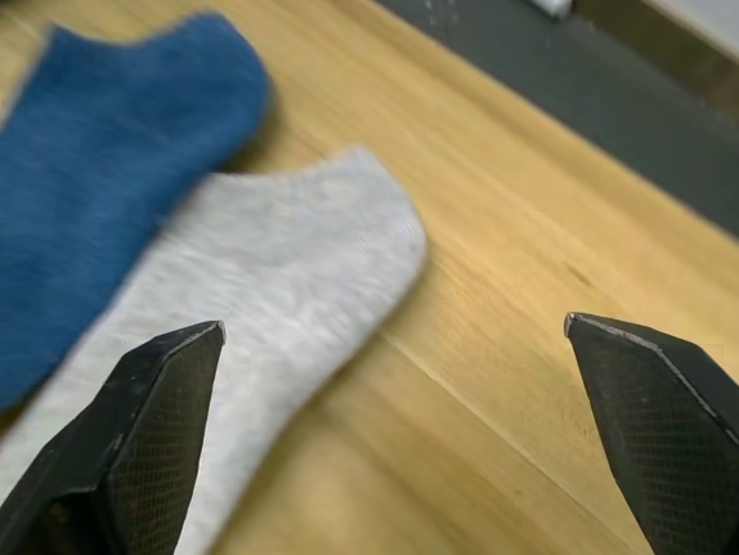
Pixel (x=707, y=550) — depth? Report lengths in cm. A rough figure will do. It's about 6cm away.
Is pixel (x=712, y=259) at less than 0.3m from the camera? Yes
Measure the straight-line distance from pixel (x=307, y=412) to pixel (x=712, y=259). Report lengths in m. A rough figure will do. roughly 0.16m
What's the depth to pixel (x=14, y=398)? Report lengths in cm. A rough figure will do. Close to 16cm.
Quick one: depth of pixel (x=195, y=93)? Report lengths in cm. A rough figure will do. 20cm or so.
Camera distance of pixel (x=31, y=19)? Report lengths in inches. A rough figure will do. It's roughly 9in from the lens.
